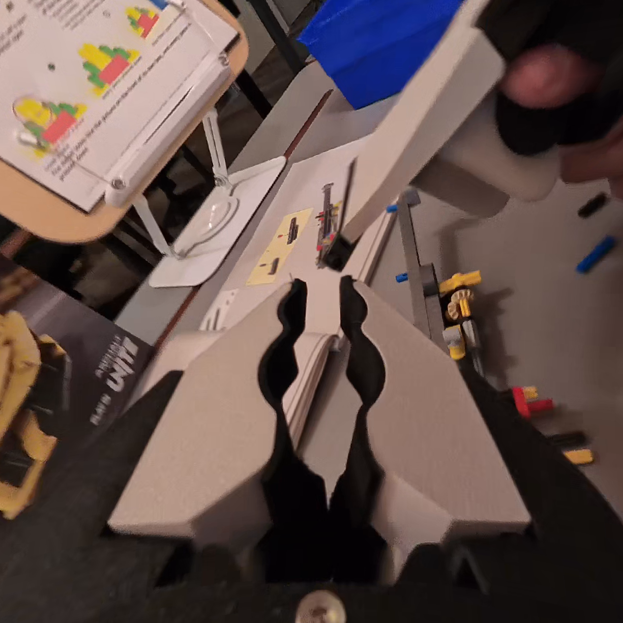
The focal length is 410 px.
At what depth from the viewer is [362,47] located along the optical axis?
0.457 metres

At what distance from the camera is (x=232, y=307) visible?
0.405 meters

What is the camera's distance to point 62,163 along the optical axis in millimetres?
399

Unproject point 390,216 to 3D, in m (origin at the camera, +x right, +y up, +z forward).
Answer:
(0.066, 0.077, 0.343)

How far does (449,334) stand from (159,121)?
1.273 feet

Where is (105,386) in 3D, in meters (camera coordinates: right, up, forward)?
(-0.204, -0.076, 0.413)

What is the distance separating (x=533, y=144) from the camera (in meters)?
0.130

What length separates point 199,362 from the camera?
0.099 m

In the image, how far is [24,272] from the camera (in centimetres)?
38.5

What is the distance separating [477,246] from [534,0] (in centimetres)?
17.4

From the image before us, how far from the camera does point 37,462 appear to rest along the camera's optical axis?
1.152 ft

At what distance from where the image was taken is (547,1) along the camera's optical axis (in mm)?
111

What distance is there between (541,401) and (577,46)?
0.137 m

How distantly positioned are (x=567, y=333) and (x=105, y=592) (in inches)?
8.47

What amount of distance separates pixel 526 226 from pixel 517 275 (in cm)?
4.1

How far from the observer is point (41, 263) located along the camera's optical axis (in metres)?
1.673

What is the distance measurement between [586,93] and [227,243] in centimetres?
43.6

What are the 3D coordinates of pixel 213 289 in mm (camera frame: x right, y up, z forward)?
(-110, 24, 471)
